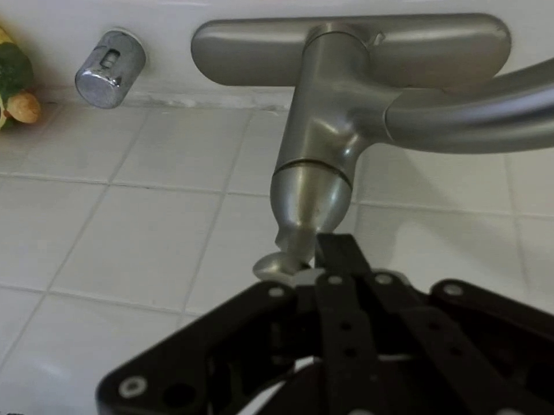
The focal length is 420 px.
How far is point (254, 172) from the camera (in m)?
0.367
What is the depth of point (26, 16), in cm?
39.7
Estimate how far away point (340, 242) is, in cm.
15.7
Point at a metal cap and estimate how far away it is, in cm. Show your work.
Position in the image: (111, 69)
Endpoints: (88, 103), (133, 36)
Span in the image = √((133 − 88)² + (103 − 36)²) = 81 px
Real span ≈ 7.5 cm
Distance = focal length × real span / span in the image = 420 × 7.5 / 81 = 38.9 cm
